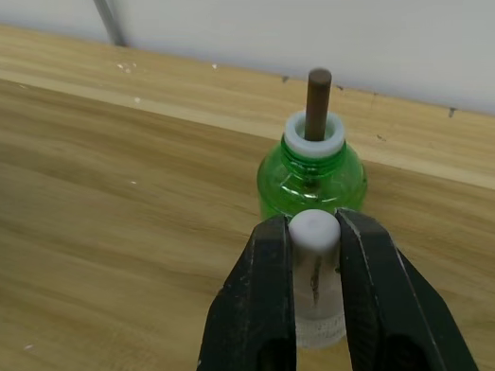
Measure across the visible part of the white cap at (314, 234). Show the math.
True span ≈ 1.1 cm
Opposite edges: (314, 209), (314, 251)
Span in pixels = 251 - 209 = 42 px
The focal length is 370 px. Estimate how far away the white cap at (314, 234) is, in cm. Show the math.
Distance from the camera = focal length × true span / span in pixels = 370 × 1.1 / 42 = 9.7 cm
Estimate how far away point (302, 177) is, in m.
0.11
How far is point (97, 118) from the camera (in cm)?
22.8
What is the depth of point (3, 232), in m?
0.18
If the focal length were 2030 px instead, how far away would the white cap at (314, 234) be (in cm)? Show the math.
Distance from the camera = focal length × true span / span in pixels = 2030 × 1.1 / 42 = 53.2 cm
